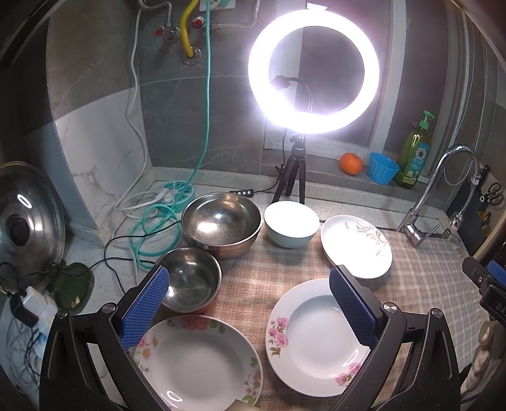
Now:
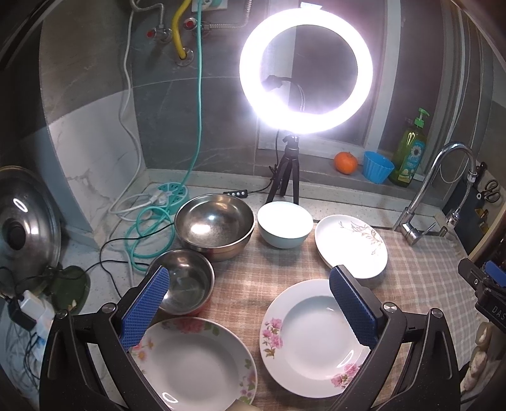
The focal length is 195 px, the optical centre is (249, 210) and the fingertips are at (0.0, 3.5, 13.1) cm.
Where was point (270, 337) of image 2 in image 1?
[276, 335]
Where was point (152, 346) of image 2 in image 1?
[157, 343]
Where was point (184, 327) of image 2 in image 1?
[190, 325]
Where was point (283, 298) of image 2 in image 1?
[289, 297]
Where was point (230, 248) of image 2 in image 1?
[237, 247]
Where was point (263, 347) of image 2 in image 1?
[269, 345]
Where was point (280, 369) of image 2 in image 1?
[285, 368]
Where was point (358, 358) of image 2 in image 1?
[362, 357]
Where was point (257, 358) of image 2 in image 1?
[263, 357]
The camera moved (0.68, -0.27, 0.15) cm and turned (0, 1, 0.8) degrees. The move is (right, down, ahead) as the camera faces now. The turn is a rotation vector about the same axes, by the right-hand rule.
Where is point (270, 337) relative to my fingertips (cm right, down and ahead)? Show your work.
In image 1: (276, 335)
Lens distortion: too large to triangulate
Depth by eye ~ 23.3 cm
Right of the camera ~ 3.0 cm
Down from the camera ~ 18.1 cm
Offset = (right, down, depth) - fingertips = (3.0, 18.1, 23.3) - (0.0, 3.5, 13.1) = (3.0, 14.6, 10.2) cm
Between the fingers? no
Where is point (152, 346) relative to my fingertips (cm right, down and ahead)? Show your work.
In image 1: (157, 343)
Lens distortion: too large to triangulate
Depth by eye ~ 20.5 cm
Right of the camera ~ -14.1 cm
Down from the camera ~ 19.8 cm
Offset = (right, down, depth) - fingertips = (-14.1, 19.8, 20.5) - (0.0, 3.5, 13.1) = (-14.1, 16.3, 7.4) cm
Between the fingers? no
